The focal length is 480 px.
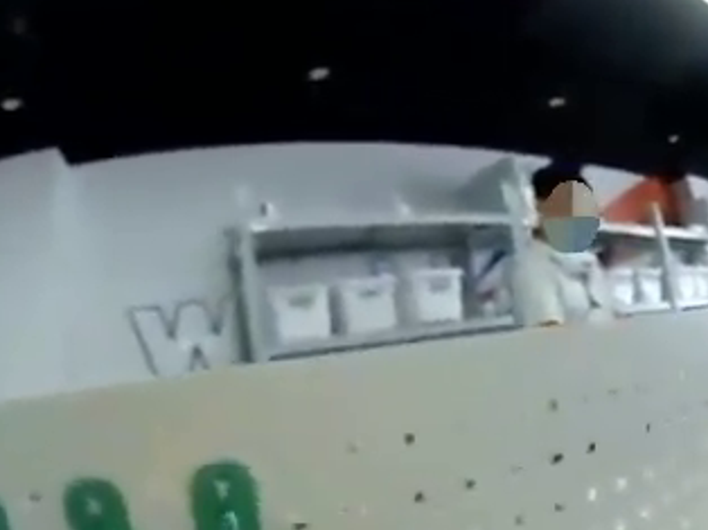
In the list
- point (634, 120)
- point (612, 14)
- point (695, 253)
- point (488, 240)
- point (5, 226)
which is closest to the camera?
point (5, 226)

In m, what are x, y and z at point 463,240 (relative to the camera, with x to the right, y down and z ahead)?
(0.688, -0.172, 2.990)

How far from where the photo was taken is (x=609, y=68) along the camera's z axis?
272.1 cm

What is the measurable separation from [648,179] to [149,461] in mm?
4972

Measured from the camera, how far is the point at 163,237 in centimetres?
256.4

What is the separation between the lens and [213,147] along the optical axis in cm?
278.5

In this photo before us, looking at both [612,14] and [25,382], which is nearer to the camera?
[25,382]

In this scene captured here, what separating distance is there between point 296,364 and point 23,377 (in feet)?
8.092

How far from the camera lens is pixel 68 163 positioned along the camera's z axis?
8.080 ft

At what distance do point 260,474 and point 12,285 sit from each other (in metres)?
2.580

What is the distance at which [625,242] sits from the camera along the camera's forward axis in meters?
3.376

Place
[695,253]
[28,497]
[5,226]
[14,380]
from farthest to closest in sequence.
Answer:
1. [695,253]
2. [5,226]
3. [14,380]
4. [28,497]

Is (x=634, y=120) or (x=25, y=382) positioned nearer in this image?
(x=25, y=382)

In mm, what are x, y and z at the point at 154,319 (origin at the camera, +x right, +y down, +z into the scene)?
(-1082, 266, 2443)

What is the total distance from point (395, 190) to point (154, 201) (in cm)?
148.7

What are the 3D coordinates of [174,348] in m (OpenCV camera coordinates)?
(-0.968, 0.428, 2.437)

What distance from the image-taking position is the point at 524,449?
201mm

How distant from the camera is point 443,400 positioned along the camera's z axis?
0.635 feet

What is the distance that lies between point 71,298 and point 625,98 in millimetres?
3863

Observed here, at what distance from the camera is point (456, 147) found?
335.2 cm

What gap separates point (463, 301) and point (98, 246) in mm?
2204

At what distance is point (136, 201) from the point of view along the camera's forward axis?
8.410ft
